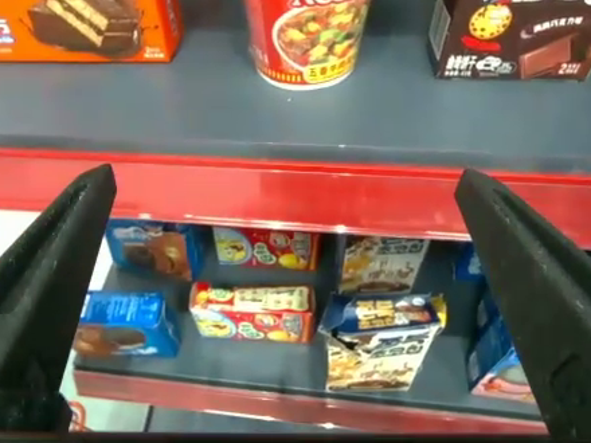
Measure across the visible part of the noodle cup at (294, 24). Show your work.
Physical size ≈ 6.6 cm
Edges: (249, 24), (364, 24)
Size in pixels = 364 - 249 = 115 px
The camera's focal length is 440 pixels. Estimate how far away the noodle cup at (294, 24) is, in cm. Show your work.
Depth = focal length * physical size / size in pixels = 440 * 6.6 / 115 = 25.3 cm
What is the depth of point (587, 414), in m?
0.073
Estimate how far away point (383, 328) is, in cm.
43.0
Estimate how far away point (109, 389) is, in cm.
55.7
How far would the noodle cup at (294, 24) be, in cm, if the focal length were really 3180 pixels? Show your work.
Depth = focal length * physical size / size in pixels = 3180 * 6.6 / 115 = 182.5 cm
